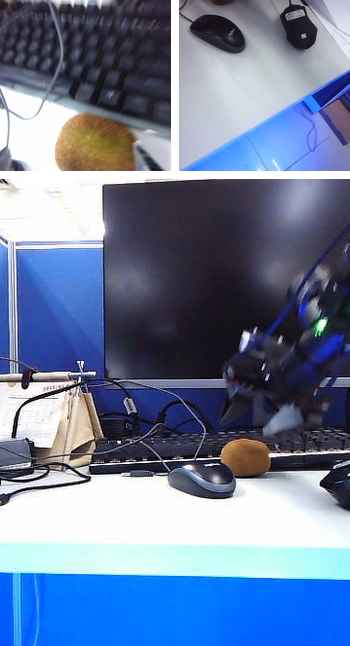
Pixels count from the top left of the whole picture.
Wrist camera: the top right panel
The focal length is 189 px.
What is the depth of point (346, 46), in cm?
50.3
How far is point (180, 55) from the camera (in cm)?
35.5
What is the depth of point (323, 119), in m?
1.30
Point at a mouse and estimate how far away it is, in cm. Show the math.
Position in the image: (298, 28)
Endpoints: (285, 31), (309, 18)
Apparent size = sqrt((309 - 285)^2 + (31 - 18)^2) = 27 px
True size: about 6.2 cm
Distance from the camera = focal length * true size / apparent size = 189 * 6.2 / 27 = 43.4 cm
